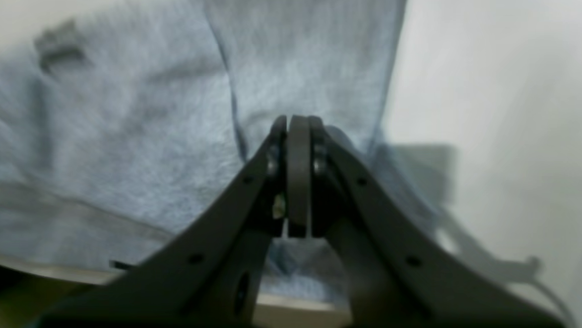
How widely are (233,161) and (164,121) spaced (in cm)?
5.4

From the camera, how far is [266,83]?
157 mm

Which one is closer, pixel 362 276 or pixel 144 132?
pixel 362 276

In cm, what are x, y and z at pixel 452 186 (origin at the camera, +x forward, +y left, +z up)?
(14.9, -8.9, -1.3)

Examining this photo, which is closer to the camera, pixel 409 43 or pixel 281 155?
pixel 281 155

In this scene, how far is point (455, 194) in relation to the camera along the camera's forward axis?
0.490ft

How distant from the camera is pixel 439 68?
13.4 centimetres

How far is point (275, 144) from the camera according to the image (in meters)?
0.099

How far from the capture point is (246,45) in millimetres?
154

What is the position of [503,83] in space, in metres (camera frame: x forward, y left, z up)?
(0.128, -0.103, 0.039)

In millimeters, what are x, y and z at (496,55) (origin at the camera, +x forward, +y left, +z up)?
(126, -98, 52)

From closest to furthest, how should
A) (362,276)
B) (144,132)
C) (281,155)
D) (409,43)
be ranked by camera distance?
(362,276) → (281,155) → (409,43) → (144,132)

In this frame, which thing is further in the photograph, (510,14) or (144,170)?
(144,170)

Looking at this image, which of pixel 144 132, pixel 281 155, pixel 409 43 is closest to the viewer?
pixel 281 155

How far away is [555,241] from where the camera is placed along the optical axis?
0.470 feet

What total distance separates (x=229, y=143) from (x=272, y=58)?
0.056m

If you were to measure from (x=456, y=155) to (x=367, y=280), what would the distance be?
0.108 metres

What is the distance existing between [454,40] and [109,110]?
0.681ft

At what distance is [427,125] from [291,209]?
3.71 inches

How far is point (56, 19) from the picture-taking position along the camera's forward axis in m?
0.177

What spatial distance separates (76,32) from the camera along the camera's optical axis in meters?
0.176

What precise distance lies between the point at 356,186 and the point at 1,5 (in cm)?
25.8

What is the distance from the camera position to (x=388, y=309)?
58 millimetres
